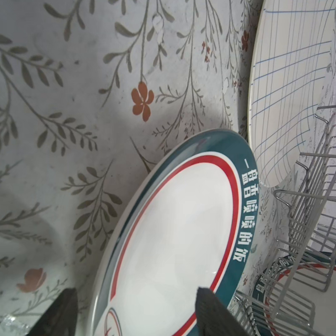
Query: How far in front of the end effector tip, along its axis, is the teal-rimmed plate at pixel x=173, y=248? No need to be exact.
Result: 6 centimeters
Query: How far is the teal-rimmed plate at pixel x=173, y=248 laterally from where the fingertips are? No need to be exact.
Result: Right: 3 centimeters
